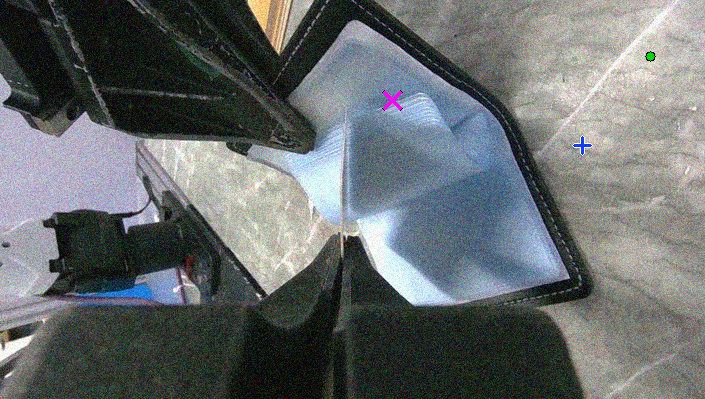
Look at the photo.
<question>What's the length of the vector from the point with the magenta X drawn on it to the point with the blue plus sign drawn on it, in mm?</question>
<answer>70 mm</answer>
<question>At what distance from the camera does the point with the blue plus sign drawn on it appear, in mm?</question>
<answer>128 mm</answer>
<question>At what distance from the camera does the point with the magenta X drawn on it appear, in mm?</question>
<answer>137 mm</answer>
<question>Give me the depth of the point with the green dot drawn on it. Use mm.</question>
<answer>111 mm</answer>
